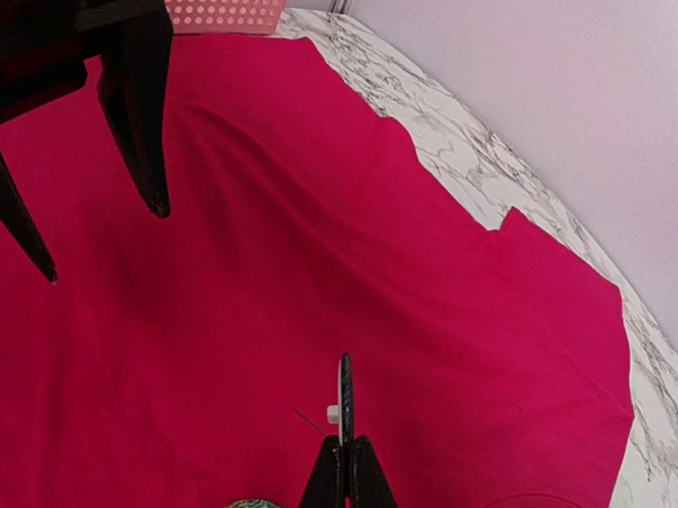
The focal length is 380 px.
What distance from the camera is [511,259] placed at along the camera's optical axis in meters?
0.335

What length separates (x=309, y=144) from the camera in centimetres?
34.2

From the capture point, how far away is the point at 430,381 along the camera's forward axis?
228 millimetres

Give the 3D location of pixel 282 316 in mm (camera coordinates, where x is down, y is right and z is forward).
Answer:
(37, -33, 224)

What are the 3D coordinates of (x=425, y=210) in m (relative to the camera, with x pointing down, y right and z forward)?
(-0.039, 0.077, 0.335)

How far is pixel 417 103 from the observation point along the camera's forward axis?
1.600 ft

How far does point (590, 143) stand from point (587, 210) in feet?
0.302

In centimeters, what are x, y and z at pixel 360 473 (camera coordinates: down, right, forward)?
(4.6, 0.4, 7.2)

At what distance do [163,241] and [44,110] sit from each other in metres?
0.199

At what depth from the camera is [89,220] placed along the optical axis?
0.706ft

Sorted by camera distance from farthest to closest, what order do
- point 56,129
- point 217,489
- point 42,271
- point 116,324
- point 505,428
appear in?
1. point 56,129
2. point 505,428
3. point 116,324
4. point 217,489
5. point 42,271

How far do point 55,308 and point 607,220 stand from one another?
578 millimetres

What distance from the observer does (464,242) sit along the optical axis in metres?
0.327

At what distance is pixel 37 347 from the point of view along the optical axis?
0.515 ft

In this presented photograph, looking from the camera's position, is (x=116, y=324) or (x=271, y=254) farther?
(x=271, y=254)

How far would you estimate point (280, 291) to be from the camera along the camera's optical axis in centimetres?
23.5

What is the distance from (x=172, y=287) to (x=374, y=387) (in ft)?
0.432

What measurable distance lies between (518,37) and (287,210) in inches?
17.42

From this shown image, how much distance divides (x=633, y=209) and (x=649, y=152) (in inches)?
3.05

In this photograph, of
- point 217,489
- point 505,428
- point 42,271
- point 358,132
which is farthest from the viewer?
point 358,132

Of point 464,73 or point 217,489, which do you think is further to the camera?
point 464,73

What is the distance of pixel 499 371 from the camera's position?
0.249 m

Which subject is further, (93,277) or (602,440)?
(602,440)
